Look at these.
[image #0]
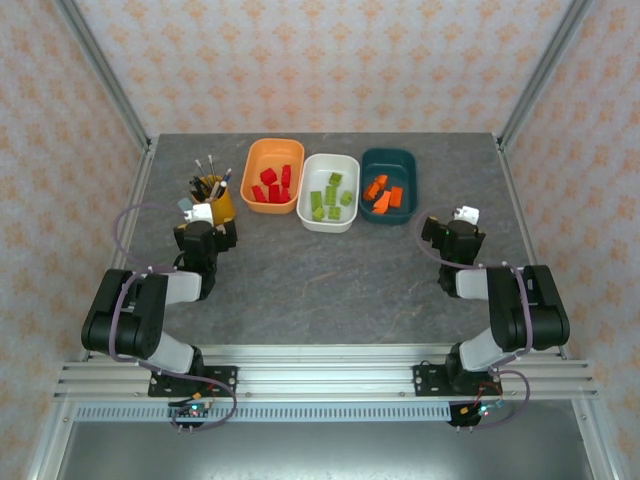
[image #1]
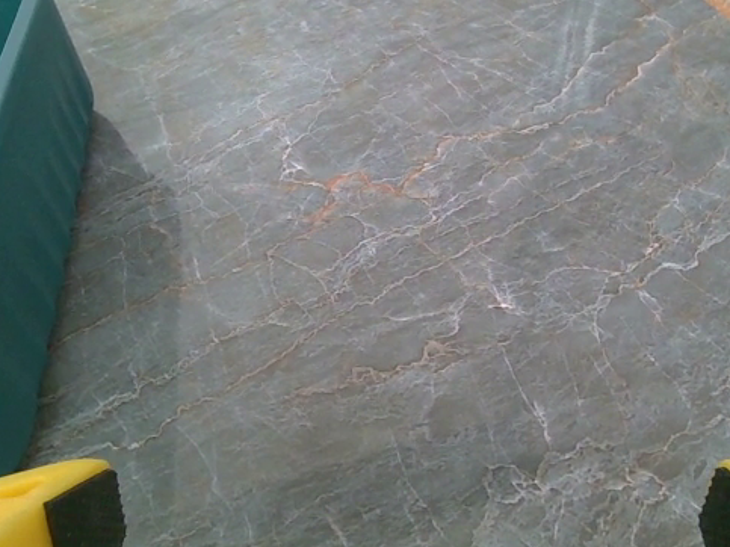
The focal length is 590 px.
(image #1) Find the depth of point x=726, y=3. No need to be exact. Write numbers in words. three hundred forty-seven millimetres
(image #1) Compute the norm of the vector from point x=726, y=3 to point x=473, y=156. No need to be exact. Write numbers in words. two hundred forty-seven millimetres
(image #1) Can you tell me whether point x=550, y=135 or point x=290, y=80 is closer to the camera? point x=550, y=135
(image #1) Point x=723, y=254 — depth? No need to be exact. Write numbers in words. one hundred eighty-nine millimetres
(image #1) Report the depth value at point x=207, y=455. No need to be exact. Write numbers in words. one hundred sixty-eight millimetres
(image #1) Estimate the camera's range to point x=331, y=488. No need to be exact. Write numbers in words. one hundred fifty-eight millimetres
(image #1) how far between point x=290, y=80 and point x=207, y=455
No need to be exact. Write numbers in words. one hundred seventy-six millimetres
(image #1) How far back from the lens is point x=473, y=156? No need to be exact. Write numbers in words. two hundred thirty-one millimetres
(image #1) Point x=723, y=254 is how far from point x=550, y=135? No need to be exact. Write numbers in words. eighty-one millimetres
